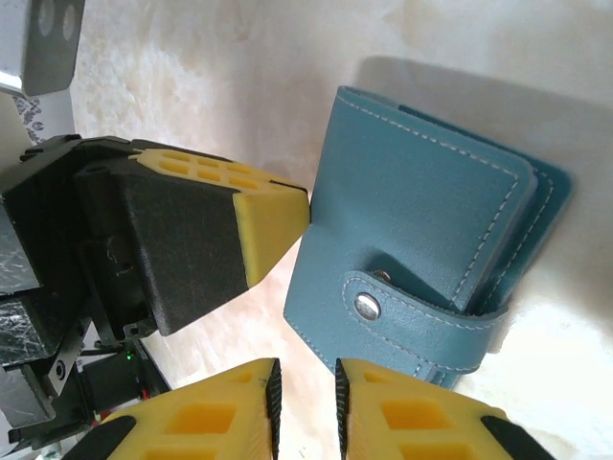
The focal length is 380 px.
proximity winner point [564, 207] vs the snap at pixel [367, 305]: Point [564, 207].
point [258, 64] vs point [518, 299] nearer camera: Point [518, 299].
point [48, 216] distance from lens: 100 mm.
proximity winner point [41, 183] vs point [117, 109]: Point [41, 183].
